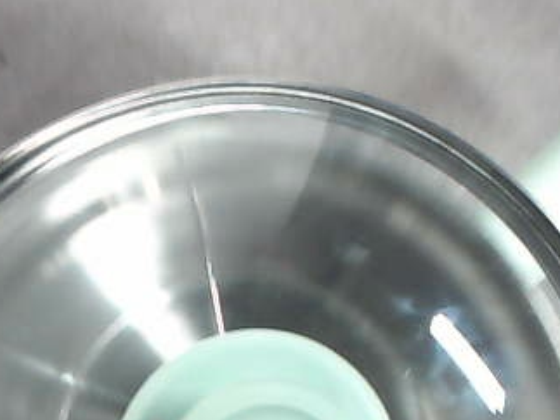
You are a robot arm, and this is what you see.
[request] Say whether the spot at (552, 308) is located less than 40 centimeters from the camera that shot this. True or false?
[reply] true
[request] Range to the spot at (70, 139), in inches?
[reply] 6 inches or so.
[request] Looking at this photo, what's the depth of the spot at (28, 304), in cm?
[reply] Somewhere near 17 centimeters.
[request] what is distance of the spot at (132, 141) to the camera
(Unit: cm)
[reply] About 17 centimeters.
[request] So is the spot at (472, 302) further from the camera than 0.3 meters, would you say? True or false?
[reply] false
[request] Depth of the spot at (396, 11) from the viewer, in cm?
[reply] About 36 centimeters.
